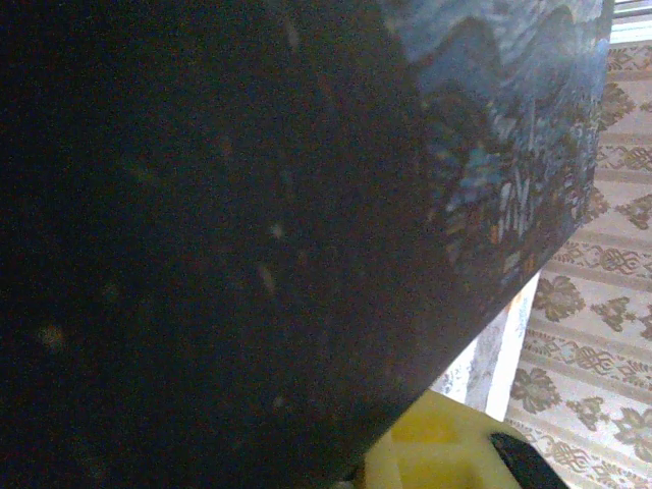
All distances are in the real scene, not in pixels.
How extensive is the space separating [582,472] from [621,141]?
0.461m

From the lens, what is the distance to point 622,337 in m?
0.526

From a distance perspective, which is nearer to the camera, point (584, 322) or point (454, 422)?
point (454, 422)

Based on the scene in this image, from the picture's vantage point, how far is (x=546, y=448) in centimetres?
56.6

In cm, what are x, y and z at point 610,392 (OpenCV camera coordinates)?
(37.9, 19.9, 52.8)

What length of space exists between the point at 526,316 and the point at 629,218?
19.5 centimetres

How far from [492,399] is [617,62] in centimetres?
50.2

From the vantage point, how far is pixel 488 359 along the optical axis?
1.366 feet

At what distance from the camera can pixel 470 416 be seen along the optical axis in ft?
0.227

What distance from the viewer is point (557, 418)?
1.842 ft

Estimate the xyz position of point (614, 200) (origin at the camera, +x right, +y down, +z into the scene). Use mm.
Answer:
(397, -62, 546)

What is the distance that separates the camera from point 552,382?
570mm

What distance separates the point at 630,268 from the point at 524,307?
0.165 m

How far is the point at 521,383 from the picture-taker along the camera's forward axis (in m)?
0.594

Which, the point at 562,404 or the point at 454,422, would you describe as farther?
the point at 562,404

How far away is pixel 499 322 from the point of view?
1.378 ft

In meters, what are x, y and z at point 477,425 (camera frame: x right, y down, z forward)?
(0.025, 0.031, 0.067)

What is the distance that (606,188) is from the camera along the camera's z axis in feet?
1.814

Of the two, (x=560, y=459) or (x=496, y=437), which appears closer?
(x=496, y=437)

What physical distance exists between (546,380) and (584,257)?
0.187 m
